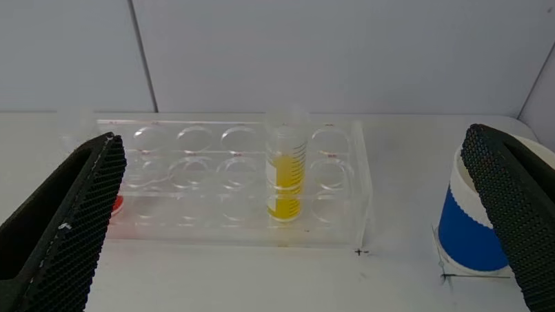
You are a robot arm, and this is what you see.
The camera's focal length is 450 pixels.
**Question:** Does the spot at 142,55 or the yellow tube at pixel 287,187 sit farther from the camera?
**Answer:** Between the spot at 142,55 and the yellow tube at pixel 287,187, the one lying at greater depth is the spot at 142,55.

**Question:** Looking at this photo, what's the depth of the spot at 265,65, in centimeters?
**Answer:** The spot at 265,65 lies at roughly 45.4 cm from the camera.

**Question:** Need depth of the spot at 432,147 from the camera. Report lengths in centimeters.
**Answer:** The range from the camera to the spot at 432,147 is 45.8 cm.

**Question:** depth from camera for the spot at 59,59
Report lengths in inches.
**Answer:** Looking through the camera, the spot at 59,59 is about 17.7 in away.

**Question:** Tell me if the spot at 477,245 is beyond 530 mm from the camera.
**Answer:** No

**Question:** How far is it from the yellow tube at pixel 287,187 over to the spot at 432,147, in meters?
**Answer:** The 3D distance between the yellow tube at pixel 287,187 and the spot at 432,147 comes to 0.202 m.

